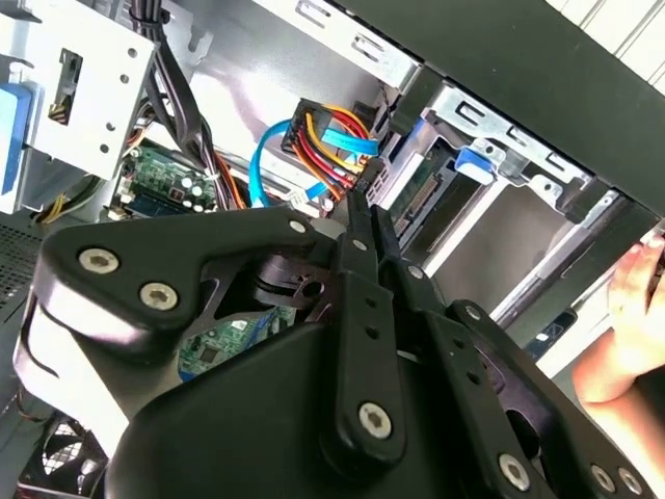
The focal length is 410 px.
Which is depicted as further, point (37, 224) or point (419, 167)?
point (37, 224)

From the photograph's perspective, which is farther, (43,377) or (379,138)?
(379,138)

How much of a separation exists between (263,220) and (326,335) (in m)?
0.04

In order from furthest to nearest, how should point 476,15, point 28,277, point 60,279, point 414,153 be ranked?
1. point 28,277
2. point 414,153
3. point 476,15
4. point 60,279

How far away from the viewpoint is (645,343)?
413mm

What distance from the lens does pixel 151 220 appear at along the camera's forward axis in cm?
8.6

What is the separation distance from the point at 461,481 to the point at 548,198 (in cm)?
16.1

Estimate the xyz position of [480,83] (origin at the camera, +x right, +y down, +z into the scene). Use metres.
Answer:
(0.054, -0.059, 0.149)

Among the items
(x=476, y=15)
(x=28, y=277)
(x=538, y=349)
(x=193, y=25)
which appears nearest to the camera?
(x=476, y=15)

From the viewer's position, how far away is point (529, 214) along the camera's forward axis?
247 millimetres

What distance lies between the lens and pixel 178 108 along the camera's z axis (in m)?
0.20

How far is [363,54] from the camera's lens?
145 millimetres

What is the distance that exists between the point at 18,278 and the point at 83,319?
274mm

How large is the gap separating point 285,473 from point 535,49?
0.504ft

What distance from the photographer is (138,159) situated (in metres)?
0.32

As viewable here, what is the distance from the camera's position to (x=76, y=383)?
69mm

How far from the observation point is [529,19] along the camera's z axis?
13.7 cm

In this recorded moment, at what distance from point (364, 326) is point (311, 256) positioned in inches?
1.43

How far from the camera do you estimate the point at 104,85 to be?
0.15m

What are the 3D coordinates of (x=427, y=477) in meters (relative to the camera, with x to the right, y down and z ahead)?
(0.016, 0.038, 0.067)

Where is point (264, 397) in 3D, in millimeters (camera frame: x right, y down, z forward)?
(-11, 25, 67)

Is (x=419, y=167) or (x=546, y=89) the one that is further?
(x=419, y=167)

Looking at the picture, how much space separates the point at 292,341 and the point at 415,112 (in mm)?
109
